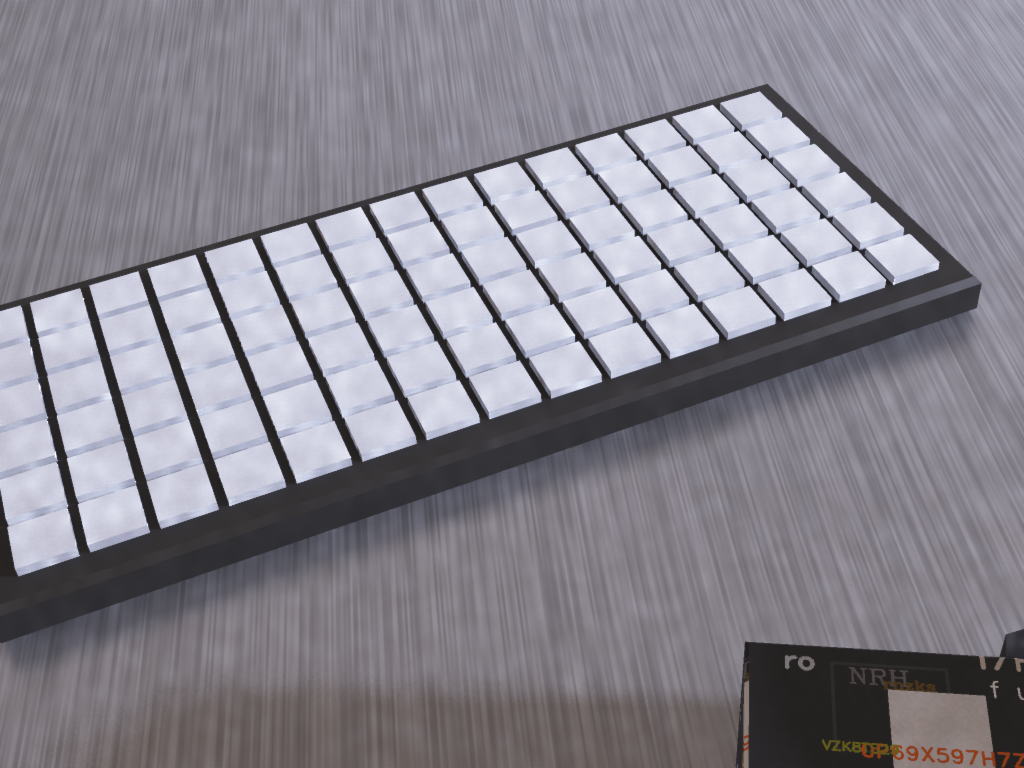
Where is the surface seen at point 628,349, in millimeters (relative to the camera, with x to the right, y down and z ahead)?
(34, -10, 411)

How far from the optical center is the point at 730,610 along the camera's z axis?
0.361 m

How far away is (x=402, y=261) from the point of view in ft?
1.473

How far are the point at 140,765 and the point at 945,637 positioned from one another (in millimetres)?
201

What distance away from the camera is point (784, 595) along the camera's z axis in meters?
0.363

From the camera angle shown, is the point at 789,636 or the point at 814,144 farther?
the point at 814,144

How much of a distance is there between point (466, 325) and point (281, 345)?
0.057m

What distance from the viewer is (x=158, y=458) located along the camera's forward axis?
391 millimetres

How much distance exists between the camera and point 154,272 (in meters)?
0.454

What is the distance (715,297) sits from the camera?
42.5 centimetres

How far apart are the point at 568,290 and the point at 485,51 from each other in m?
0.180

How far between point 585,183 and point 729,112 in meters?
0.065

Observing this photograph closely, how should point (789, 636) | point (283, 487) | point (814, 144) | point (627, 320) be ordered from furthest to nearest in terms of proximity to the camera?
1. point (814, 144)
2. point (627, 320)
3. point (283, 487)
4. point (789, 636)

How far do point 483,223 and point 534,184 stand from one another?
0.030m

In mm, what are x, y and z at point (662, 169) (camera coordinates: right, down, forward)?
(51, -73, 476)

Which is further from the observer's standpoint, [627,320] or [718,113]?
[718,113]

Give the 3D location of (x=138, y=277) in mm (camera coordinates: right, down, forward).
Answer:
(-120, -34, 452)

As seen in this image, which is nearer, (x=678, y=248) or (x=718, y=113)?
(x=678, y=248)

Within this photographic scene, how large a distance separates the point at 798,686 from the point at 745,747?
17mm

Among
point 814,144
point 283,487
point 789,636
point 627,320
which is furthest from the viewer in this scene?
point 814,144

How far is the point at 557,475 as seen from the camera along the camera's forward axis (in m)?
0.399

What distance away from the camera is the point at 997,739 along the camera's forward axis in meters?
0.256

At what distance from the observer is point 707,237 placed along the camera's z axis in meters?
0.452
